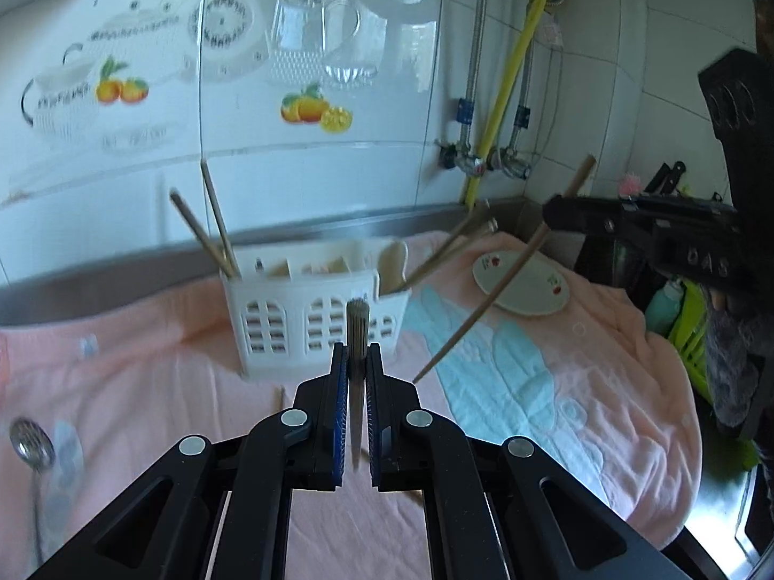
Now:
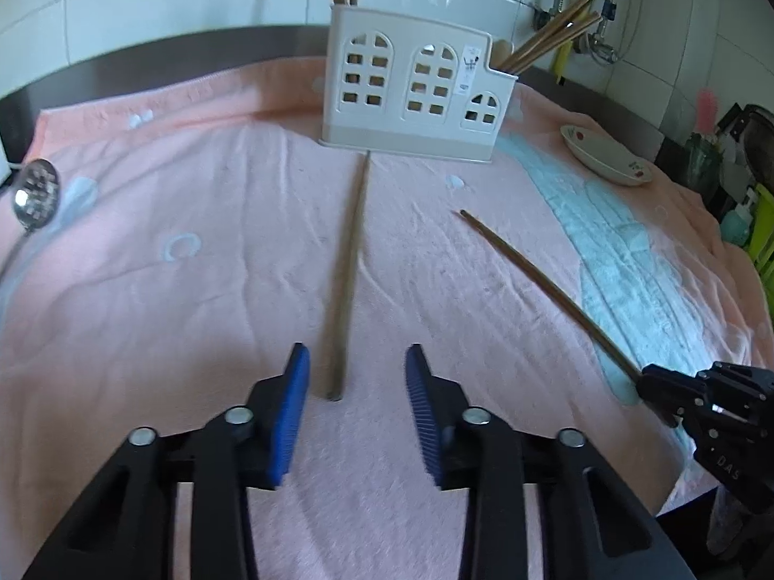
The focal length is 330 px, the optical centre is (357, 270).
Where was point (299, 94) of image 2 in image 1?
[217, 313]
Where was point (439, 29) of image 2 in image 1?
[324, 287]
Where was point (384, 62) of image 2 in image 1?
[279, 321]
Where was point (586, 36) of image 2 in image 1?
[499, 151]
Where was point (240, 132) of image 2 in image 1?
[174, 368]
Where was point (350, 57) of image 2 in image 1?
[249, 321]
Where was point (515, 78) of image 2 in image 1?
[407, 292]
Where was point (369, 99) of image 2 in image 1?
[274, 348]
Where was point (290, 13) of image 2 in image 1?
hidden
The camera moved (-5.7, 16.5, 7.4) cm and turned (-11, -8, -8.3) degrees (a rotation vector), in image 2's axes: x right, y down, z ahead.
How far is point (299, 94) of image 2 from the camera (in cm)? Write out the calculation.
Match in image 1: (217, 313)
Lens distortion: too large to triangulate
Estimated depth ≈ 35.3 cm
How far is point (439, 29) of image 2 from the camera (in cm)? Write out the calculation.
Match in image 1: (324, 287)
Lens distortion: too large to triangulate
Estimated depth ≈ 22.4 cm
